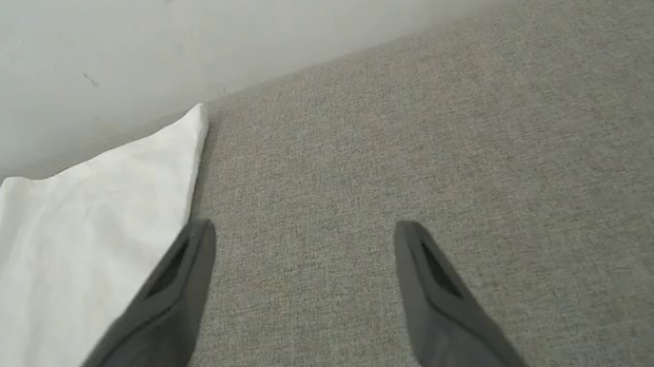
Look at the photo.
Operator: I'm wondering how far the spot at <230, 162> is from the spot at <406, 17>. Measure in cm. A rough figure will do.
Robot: 24 cm
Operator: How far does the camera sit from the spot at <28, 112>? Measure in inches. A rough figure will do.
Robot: 20 in
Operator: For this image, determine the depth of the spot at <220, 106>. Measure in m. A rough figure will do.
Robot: 0.35 m
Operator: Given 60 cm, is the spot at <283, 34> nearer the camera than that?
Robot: yes
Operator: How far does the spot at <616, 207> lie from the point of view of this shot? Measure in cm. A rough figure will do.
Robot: 19 cm
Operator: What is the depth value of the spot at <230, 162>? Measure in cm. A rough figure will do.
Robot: 29 cm
